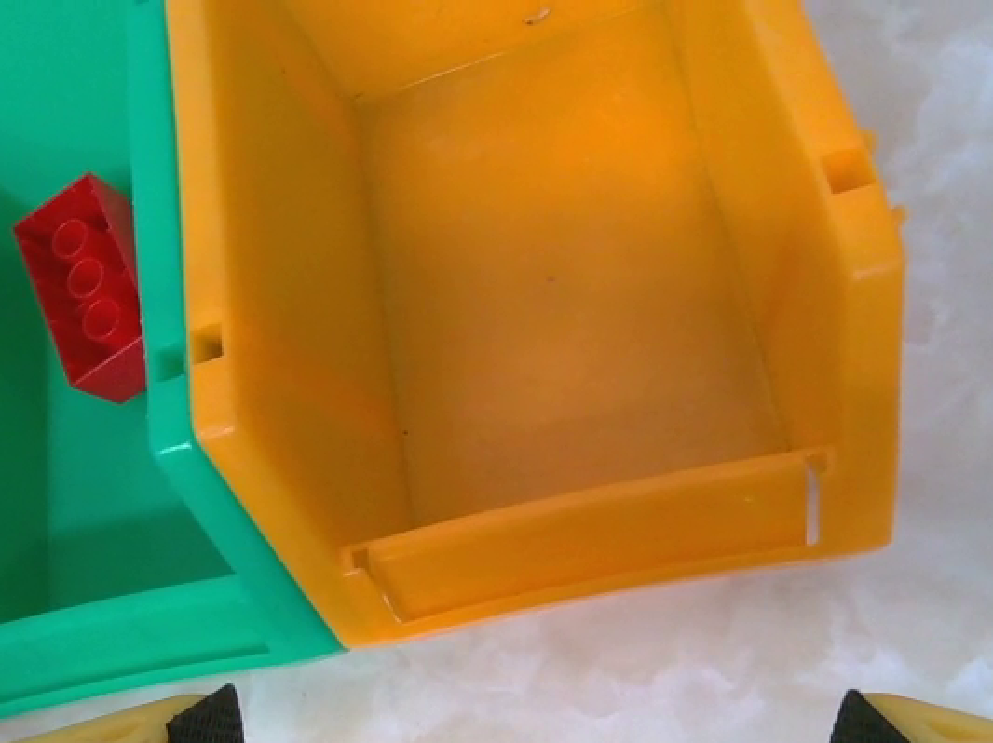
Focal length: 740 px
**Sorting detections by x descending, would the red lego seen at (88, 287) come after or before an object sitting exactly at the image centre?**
After

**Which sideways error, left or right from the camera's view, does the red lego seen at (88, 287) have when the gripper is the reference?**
Left

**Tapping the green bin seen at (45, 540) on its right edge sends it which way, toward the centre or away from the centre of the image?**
Away from the centre

